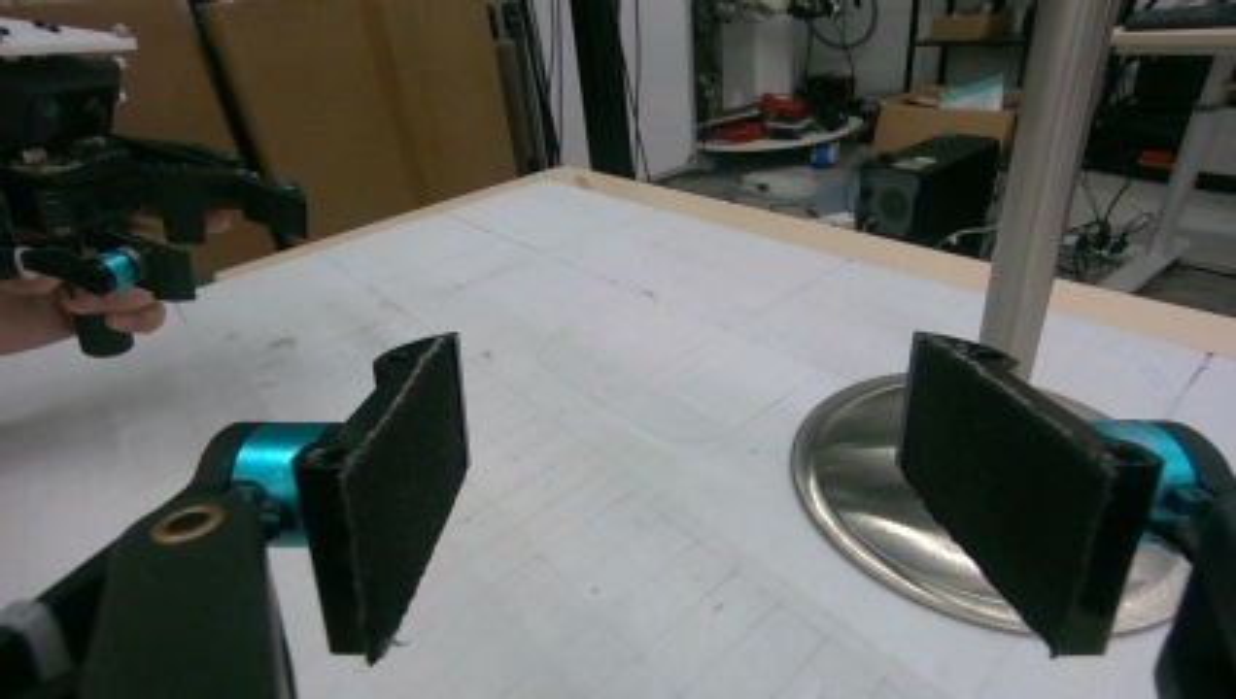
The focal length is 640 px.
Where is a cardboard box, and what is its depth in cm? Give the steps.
Pixel: (362, 77)
Edge pixels: (245, 123), (497, 75)
Apparent size = √((497 - 245)² + (123 - 75)²) = 257 px
Actual size ≈ 73.2 cm
Distance from the camera = focal length · actual size / apparent size = 640 · 73.2 / 257 = 182.3 cm
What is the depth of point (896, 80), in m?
3.144
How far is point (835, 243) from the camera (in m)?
0.522
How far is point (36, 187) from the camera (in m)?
0.274
